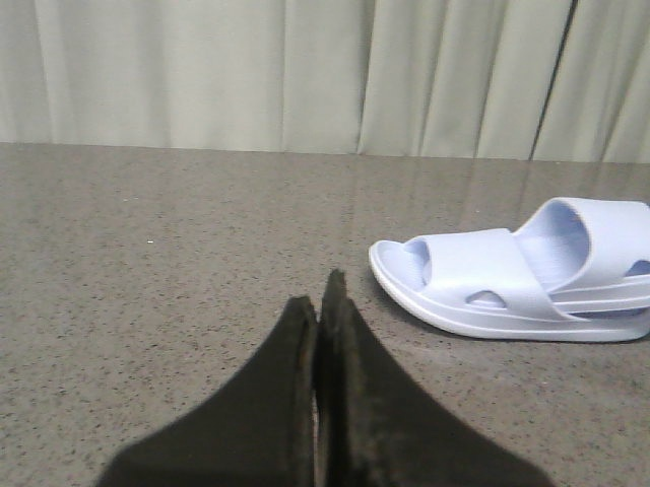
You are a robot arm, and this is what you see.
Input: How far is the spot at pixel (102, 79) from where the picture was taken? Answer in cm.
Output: 66.7
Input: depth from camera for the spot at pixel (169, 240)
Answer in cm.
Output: 49.1
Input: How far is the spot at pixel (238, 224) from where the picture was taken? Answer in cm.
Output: 53.3
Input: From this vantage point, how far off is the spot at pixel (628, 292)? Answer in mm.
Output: 373
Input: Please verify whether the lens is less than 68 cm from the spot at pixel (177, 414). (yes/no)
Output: Yes
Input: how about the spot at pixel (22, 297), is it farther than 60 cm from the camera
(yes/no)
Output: No
